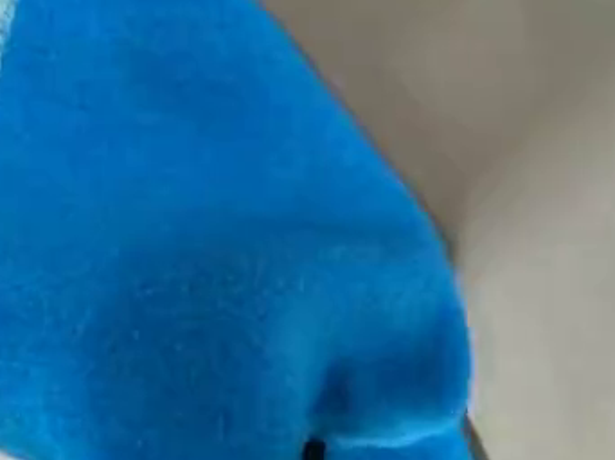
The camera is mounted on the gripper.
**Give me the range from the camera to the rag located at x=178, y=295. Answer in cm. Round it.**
14

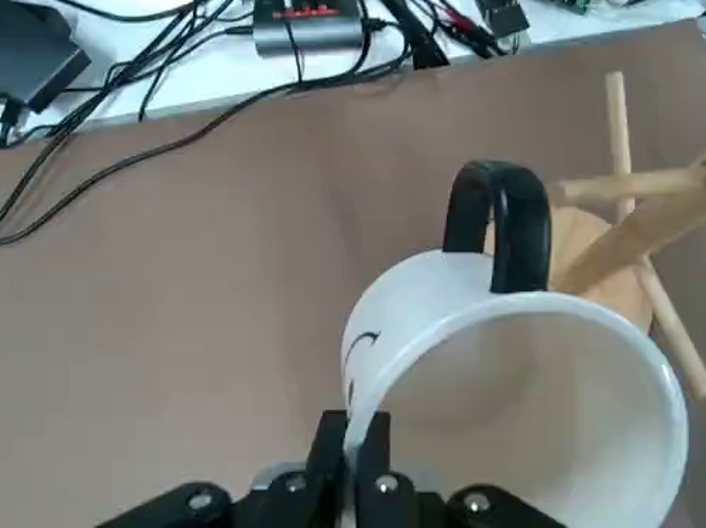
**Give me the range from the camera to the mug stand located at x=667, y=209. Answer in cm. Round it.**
24

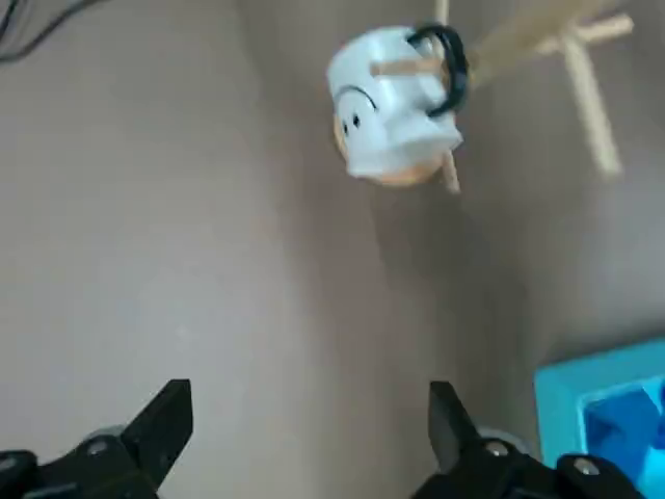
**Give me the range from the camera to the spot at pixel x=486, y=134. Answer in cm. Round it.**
52

